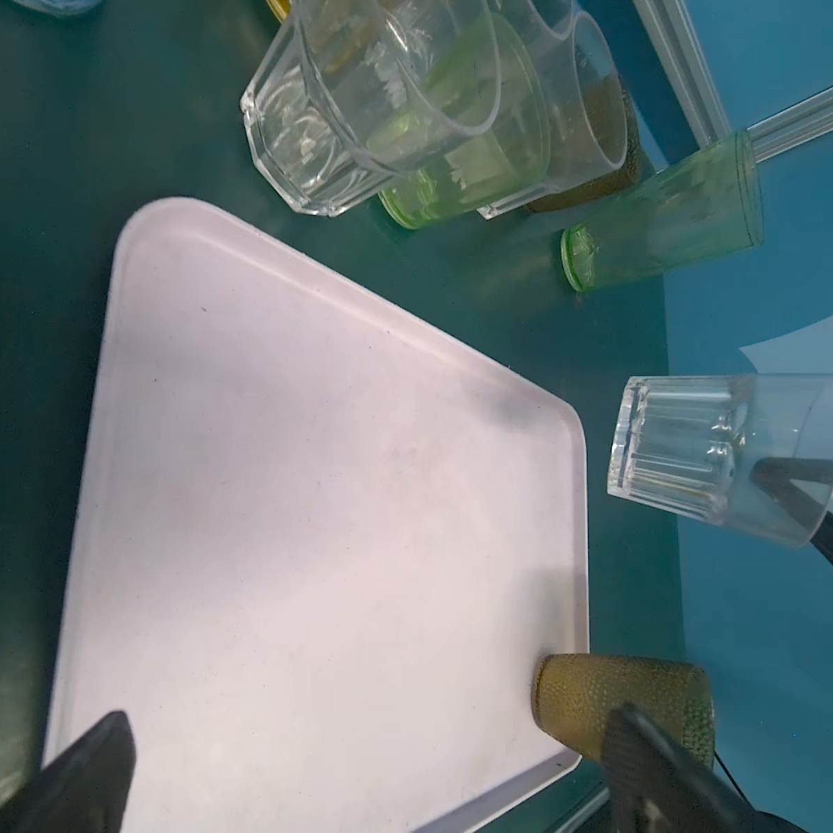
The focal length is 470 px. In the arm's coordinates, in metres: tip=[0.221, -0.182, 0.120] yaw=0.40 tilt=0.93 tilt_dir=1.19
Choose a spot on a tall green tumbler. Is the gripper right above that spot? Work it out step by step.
Tall green tumbler: at (691, 215)
Spot straight below the gripper: (166, 638)
Error right in the image ≈ 0.350 m
Error up in the image ≈ 0.260 m
Image right, in the arm's axes = (cos(yaw), sin(yaw)) = (cos(0.40), sin(0.40)) = (0.921, 0.389)
Image up, in the arm's axes = (-sin(yaw), cos(yaw)) = (-0.389, 0.921)
Move = error right × image right + error up × image up = 0.350 × (0.921, 0.389) + 0.260 × (-0.389, 0.921) = (0.221, 0.376) m
Goal = tip + move = (0.221, -0.182) + (0.221, 0.376) = (0.442, 0.194) m
Distance to move = √(0.221² + 0.376²) = 0.436 m
Lined up (within 0.02 m)? 0.436 ≥ 0.02, so no
